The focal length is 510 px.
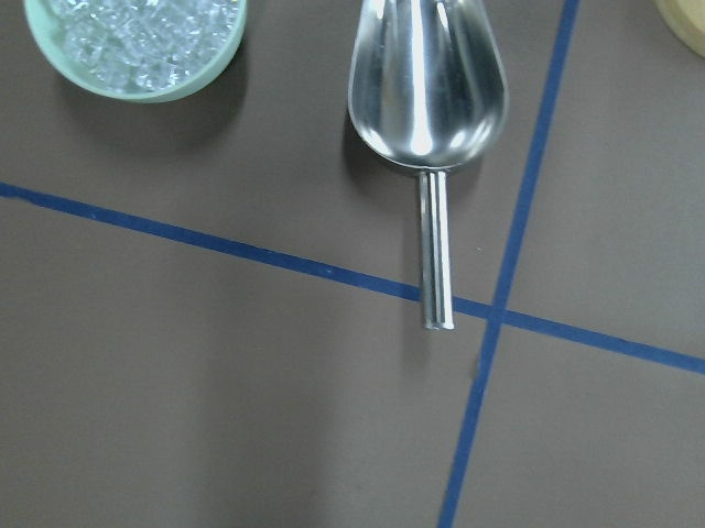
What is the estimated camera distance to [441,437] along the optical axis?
350 mm

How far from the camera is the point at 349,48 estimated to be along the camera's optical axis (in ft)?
1.161

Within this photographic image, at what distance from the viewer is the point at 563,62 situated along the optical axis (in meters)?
0.351

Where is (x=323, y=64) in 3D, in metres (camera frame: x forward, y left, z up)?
(0.354, 0.021, 0.138)

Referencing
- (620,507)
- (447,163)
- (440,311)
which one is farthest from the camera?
(620,507)

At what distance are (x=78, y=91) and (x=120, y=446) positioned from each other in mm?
252

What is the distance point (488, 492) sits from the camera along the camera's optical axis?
0.349 meters

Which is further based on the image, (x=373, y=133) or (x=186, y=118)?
(x=186, y=118)

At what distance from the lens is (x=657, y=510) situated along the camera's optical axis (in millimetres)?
346

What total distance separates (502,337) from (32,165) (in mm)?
352

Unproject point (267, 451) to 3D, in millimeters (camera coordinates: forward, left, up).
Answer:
(353, 60, -131)

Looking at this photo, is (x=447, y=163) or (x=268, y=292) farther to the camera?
(x=268, y=292)

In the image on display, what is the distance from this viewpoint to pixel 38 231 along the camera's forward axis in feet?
1.180

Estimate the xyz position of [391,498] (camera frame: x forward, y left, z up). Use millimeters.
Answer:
(350, -26, -163)

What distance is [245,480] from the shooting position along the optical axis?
35.3 cm

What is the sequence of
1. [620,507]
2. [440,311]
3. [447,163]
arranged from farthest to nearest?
[620,507], [447,163], [440,311]

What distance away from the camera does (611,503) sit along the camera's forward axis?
347 millimetres

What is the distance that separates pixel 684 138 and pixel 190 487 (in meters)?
0.419

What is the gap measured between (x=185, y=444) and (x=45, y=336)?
4.93 inches

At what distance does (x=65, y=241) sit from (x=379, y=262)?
0.222m

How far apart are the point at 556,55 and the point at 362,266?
198mm

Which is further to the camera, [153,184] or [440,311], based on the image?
[153,184]

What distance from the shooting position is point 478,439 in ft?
1.147
